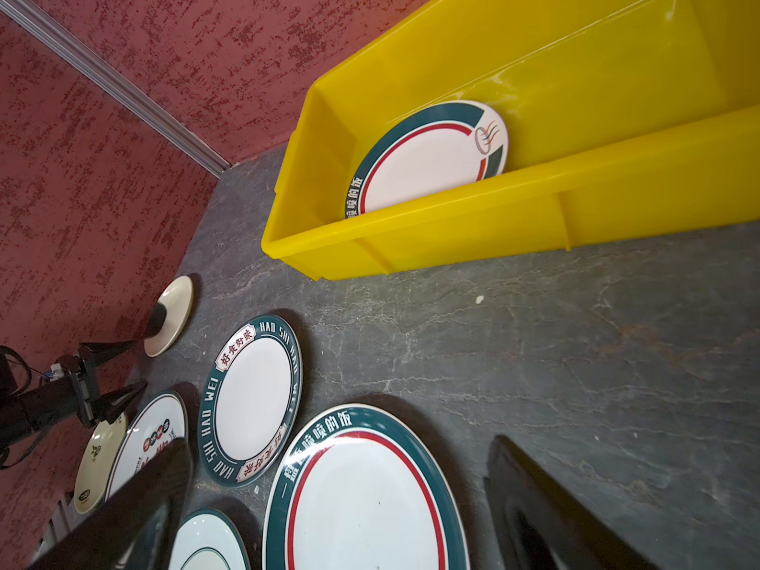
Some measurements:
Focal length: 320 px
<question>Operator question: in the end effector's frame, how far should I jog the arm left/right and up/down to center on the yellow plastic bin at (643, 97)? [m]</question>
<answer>Right by 0.239 meters; up by 0.093 meters.</answer>
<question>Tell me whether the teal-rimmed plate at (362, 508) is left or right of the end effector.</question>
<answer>Right.</answer>
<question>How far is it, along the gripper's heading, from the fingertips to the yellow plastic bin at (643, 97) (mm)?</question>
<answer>Around 220 millimeters.</answer>
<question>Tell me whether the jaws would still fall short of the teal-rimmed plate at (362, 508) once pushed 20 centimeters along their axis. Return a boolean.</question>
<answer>False</answer>
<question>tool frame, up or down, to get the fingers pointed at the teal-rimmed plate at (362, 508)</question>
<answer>Down.</answer>
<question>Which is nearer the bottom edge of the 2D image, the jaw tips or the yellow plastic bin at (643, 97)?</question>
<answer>The jaw tips.</answer>
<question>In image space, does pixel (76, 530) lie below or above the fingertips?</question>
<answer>Below.</answer>
